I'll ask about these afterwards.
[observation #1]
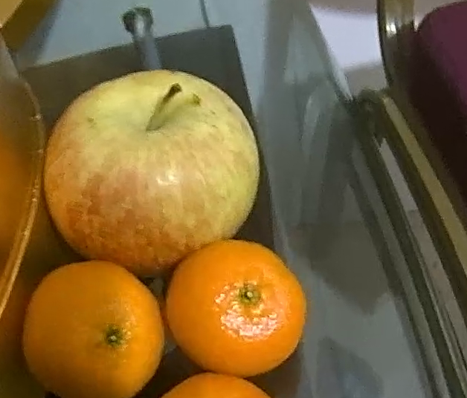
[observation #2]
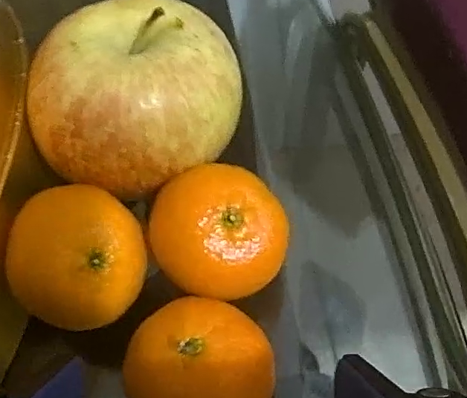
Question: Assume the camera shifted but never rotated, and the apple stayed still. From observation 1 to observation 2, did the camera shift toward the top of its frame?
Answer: No.

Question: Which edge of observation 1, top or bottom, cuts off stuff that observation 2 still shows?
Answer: Bottom.

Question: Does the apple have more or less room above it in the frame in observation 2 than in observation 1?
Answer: Less.

